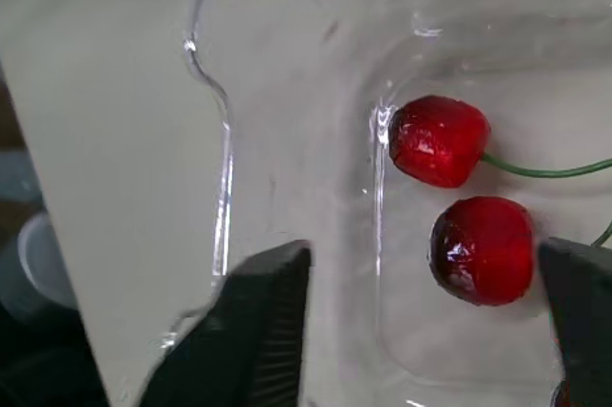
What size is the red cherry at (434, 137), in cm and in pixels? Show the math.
Real size ~ 2.8 cm
Opposite edges: (392, 120), (480, 157)
Apparent size = sqrt((480 - 392)**2 + (157 - 120)**2) = 95 px
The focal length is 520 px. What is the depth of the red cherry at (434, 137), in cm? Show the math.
Distance from the camera = focal length * real size / apparent size = 520 * 2.8 / 95 = 15.3 cm
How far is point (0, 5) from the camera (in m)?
0.225
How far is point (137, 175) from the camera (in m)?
0.195
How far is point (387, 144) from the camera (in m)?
0.173
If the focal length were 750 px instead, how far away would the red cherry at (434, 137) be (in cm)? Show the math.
Distance from the camera = focal length * real size / apparent size = 750 * 2.8 / 95 = 22.1 cm
